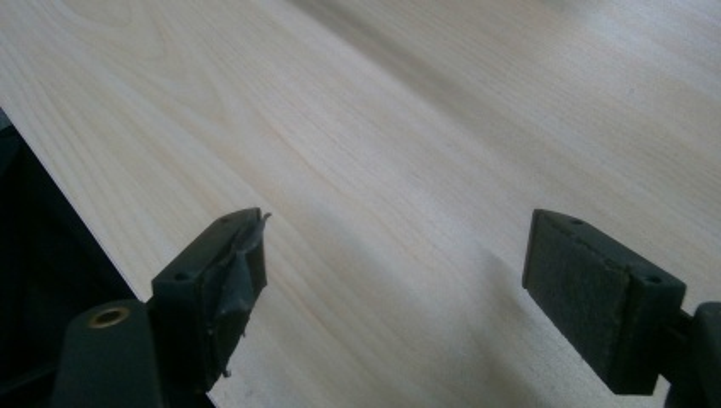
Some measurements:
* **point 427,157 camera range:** 0.132 m
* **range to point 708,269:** 0.112 m
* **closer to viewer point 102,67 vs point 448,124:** Point 448,124
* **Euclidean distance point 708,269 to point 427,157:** 0.092 m
